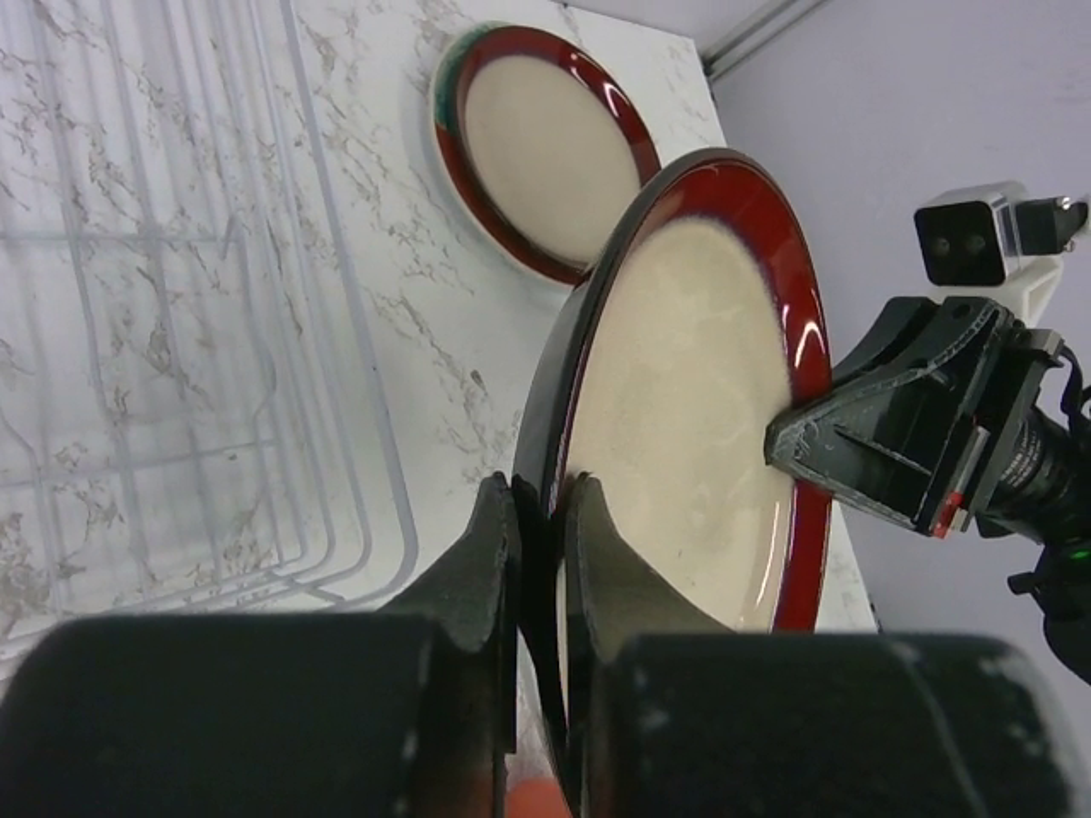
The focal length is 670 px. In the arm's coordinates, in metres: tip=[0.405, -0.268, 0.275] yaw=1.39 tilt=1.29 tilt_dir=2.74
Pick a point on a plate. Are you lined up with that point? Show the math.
Plate: at (542, 145)
Where the gripper would land if lowered straight down: (249, 581)
Error right in the image ≈ 0.147 m
Error up in the image ≈ 0.319 m
Image right, in the arm's axes = (cos(yaw), sin(yaw)) = (cos(1.39), sin(1.39)) = (0.180, 0.984)
Image up, in the arm's axes = (-sin(yaw), cos(yaw)) = (-0.984, 0.180)
Move = error right × image right + error up × image up = 0.147 × (0.180, 0.984) + 0.319 × (-0.984, 0.180) = (-0.287, 0.202) m
New position = tip + move = (0.405, -0.268) + (-0.287, 0.202) = (0.118, -0.066) m
Length of the move = √((-0.287)² + 0.202²) = 0.351 m
Lined up (within 0.02 m)? 0.351 ≥ 0.02, so no
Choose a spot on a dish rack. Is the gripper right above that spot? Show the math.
Dish rack: at (198, 452)
Where the gripper would land if lowered straight down: (249, 581)
Error right in the image ≈ -0.035 m
Error up in the image ≈ 0.062 m
Image right, in the arm's axes = (cos(yaw), sin(yaw)) = (cos(1.39), sin(1.39)) = (0.180, 0.984)
Image up, in the arm's axes = (-sin(yaw), cos(yaw)) = (-0.984, 0.180)
Move = error right × image right + error up × image up = -0.035 × (0.180, 0.984) + 0.062 × (-0.984, 0.180) = (-0.067, -0.023) m
New position = tip + move = (0.405, -0.268) + (-0.067, -0.023) = (0.338, -0.291) m
Length of the move = √((-0.067)² + (-0.023)²) = 0.071 m
Lined up (within 0.02 m)? 0.071 ≥ 0.02, so no
